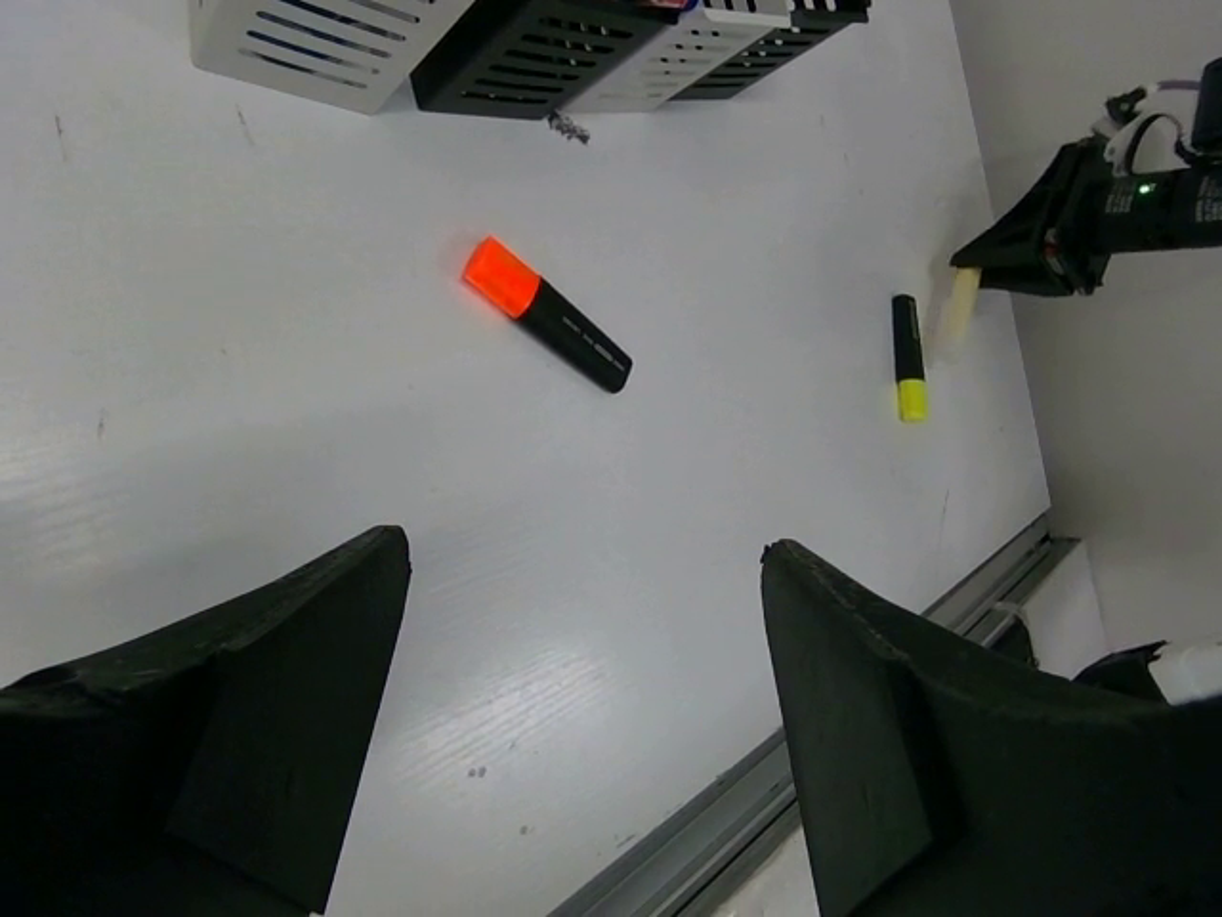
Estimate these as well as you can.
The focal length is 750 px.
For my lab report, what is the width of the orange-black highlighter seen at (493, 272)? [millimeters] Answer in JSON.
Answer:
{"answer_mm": 24}
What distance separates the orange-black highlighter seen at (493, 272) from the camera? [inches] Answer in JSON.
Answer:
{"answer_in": 14.0}
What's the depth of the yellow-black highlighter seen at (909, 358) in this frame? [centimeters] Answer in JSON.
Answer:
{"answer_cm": 61.2}
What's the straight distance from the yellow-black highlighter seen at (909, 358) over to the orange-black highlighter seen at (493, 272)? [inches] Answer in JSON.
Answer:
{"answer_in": 15.5}
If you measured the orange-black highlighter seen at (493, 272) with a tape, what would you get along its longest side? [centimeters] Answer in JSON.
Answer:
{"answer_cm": 10.6}
